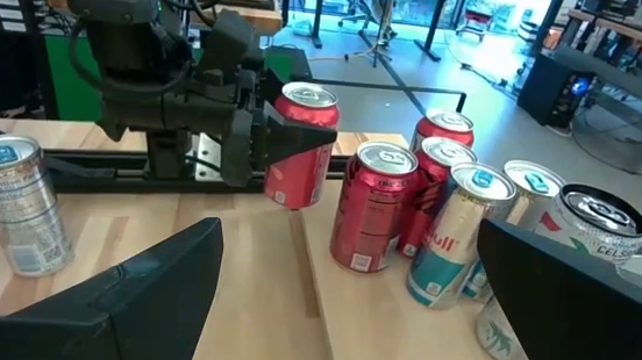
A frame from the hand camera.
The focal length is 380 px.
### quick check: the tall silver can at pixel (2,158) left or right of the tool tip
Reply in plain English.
The tall silver can at pixel (2,158) lies to the gripper's left.

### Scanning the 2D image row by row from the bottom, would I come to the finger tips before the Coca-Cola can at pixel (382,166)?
Yes.

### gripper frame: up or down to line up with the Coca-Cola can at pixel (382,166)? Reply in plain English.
In the gripper's frame, pointing straight at the Coca-Cola can at pixel (382,166) requires the gripper to move down.

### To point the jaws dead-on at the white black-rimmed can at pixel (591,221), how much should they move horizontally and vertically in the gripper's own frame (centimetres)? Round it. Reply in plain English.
Aligning the claw with the white black-rimmed can at pixel (591,221) in the gripper frame takes 16 cm to the right and 6 cm down.

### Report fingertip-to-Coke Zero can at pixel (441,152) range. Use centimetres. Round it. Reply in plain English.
The Coke Zero can at pixel (441,152) sits 26 cm from the gripper's fingertips.

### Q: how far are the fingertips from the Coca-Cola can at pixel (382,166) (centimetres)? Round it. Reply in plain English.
The gap between the jaw tips and the Coca-Cola can at pixel (382,166) is about 21 cm.

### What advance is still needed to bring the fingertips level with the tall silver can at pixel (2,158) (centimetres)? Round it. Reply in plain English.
In the gripper's forward direction, the gap from the tips to the tall silver can at pixel (2,158) measures 20 cm.

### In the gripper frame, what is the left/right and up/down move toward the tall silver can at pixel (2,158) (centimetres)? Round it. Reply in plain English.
Aligning the claw with the tall silver can at pixel (2,158) in the tool frame takes 28 cm to the left and 4 cm down.

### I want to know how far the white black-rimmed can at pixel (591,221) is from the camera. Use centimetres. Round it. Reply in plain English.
The camera is separated from the white black-rimmed can at pixel (591,221) by 24 cm.

